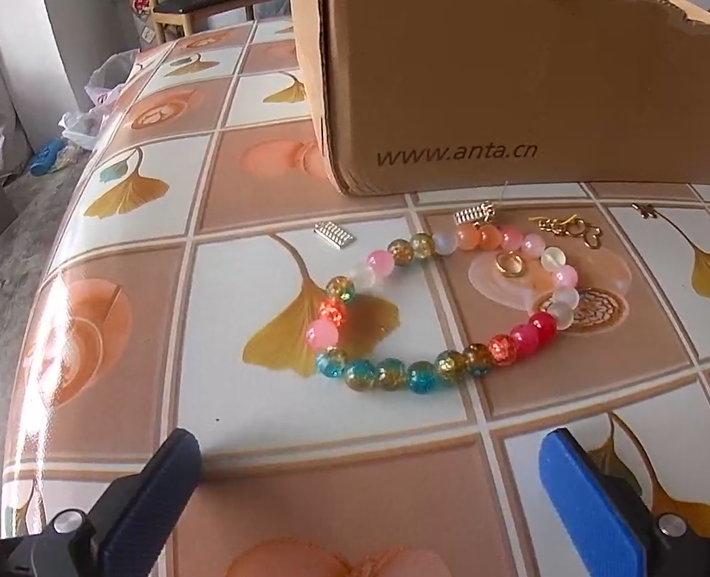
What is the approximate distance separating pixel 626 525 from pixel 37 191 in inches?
62.87

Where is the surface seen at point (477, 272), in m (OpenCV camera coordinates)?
(0.048, -0.007, 0.160)

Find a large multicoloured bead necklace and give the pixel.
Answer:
(432, 307)

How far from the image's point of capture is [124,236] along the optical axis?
0.590ft

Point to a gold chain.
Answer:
(568,229)

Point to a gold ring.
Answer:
(511, 264)

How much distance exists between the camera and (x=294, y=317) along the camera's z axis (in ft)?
0.482

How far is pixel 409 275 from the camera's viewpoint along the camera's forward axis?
160 mm

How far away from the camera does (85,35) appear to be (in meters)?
1.150

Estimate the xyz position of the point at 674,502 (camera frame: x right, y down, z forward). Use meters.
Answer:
(0.105, 0.068, 0.094)

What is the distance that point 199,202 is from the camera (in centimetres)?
19.3

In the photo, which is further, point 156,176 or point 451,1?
point 156,176

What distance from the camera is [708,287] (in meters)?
0.153

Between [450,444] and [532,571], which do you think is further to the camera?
[450,444]

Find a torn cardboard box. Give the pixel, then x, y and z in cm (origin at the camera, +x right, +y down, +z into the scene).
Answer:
[534,69], at (7.3, -9.3, 14.6)

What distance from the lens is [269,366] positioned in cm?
13.4

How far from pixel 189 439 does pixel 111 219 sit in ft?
0.462

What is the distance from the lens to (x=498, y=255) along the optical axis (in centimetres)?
16.4

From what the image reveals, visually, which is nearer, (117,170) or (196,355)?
(196,355)

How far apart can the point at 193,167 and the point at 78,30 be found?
1.597 meters

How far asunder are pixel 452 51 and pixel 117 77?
1.648 m
